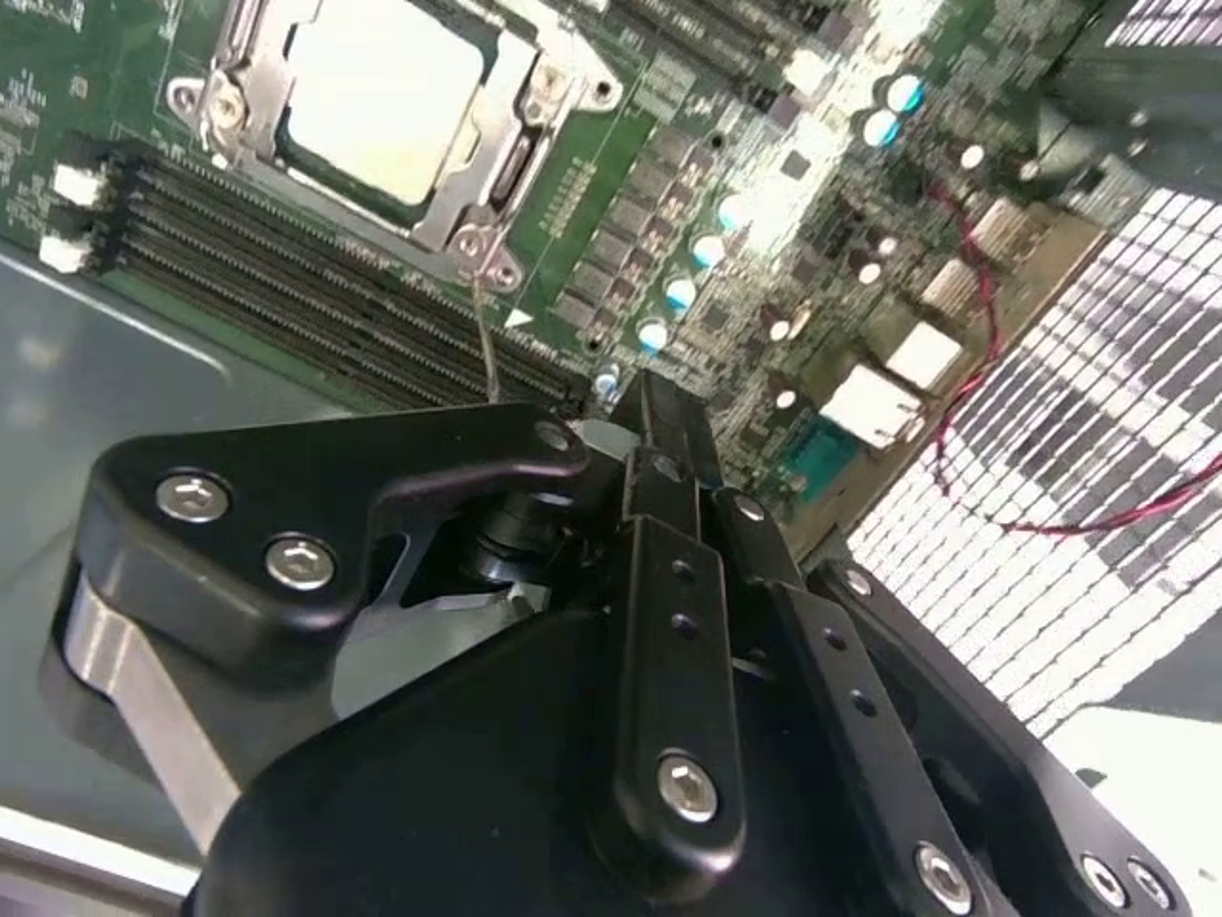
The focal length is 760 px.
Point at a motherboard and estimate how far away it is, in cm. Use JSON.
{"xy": [371, 191], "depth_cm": 20.5}
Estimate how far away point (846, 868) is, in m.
0.07
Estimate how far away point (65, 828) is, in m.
0.11
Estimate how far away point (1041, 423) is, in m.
0.17
